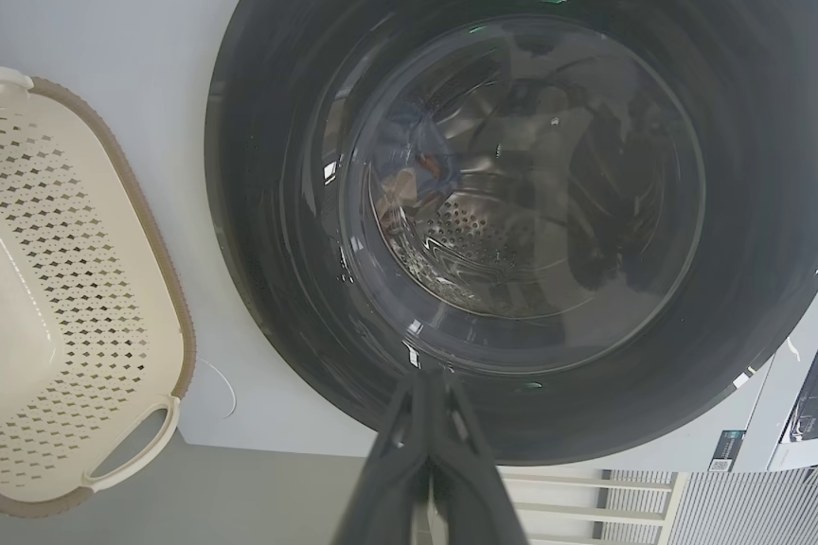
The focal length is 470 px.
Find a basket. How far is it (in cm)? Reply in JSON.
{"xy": [14, 336], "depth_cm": 42.1}
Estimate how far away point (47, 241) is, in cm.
41.4
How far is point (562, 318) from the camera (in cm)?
41.8
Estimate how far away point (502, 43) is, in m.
0.318
